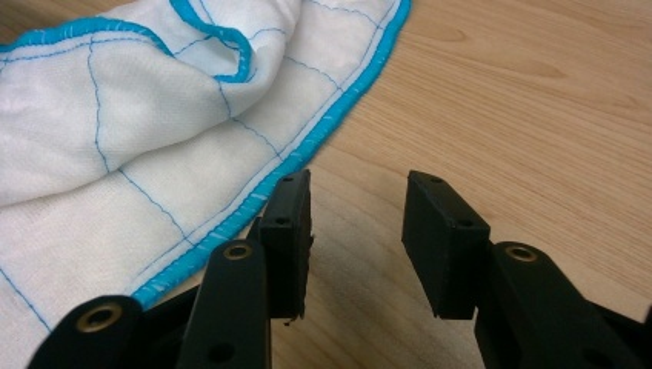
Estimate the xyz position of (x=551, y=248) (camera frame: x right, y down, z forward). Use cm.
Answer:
(7.9, 2.3, 11.7)

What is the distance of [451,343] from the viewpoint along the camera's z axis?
3.96 inches

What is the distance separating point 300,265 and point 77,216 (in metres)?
0.095

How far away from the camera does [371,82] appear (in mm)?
157

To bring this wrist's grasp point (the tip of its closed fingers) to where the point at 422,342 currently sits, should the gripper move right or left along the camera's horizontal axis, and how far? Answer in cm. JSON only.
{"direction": "right", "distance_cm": 2.0}

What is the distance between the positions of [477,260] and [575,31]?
7.17 inches

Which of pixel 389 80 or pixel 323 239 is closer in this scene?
pixel 323 239

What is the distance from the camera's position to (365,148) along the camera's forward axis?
0.138m

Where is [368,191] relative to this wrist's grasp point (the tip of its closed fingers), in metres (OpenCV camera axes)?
(0.007, -0.004, 0.015)

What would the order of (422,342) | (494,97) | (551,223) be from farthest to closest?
1. (494,97)
2. (551,223)
3. (422,342)

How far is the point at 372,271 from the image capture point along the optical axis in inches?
4.40

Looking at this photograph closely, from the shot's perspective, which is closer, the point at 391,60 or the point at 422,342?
the point at 422,342

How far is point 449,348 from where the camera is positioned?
0.328 feet

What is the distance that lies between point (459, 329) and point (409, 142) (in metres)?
0.073

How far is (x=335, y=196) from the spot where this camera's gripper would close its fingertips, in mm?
15

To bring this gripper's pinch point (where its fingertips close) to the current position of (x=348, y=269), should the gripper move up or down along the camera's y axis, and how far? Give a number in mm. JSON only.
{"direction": "down", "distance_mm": 22}

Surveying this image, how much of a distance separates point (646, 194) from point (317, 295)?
0.435 ft

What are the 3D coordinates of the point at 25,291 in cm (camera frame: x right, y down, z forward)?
(-9.6, 3.4, 10.6)

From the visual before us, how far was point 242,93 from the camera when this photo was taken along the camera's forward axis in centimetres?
13.0

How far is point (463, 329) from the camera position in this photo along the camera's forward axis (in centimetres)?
10.3

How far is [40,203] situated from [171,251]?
5.6 cm

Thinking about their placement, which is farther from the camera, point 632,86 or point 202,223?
point 632,86

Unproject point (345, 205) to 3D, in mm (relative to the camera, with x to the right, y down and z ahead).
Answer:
(7, 8, 124)

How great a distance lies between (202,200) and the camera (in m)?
0.123

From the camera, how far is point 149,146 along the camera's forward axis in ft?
0.407

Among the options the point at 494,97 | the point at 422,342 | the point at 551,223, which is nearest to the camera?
the point at 422,342

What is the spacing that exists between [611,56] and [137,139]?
8.90 inches
